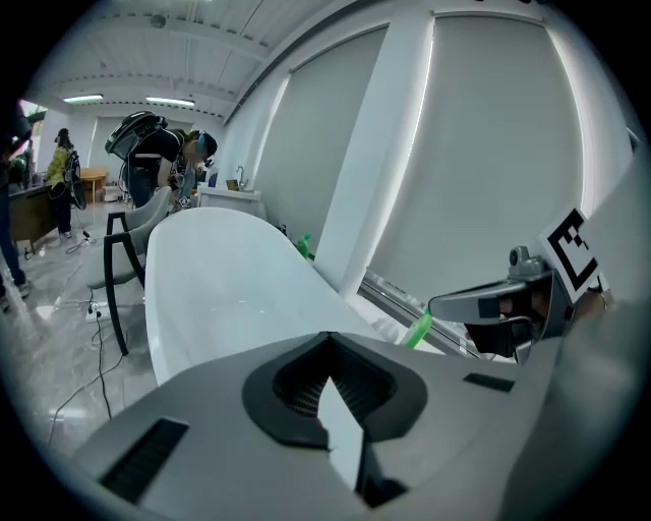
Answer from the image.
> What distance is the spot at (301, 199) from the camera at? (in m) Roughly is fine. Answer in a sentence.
The z-distance from the camera to the spot at (301, 199) is 1.08 m.
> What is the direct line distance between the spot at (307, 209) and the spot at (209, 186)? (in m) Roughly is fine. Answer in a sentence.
The vector from the spot at (307, 209) to the spot at (209, 186) has a length of 0.78 m.
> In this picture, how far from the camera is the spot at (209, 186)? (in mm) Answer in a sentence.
Seen from the camera, the spot at (209, 186) lies at a depth of 919 mm.
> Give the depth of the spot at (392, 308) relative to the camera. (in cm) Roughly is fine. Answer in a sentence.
The camera is separated from the spot at (392, 308) by 76 cm.
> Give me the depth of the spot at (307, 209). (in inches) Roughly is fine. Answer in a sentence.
In camera coordinates, the spot at (307, 209) has a depth of 41 in.
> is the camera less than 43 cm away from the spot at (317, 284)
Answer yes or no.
no
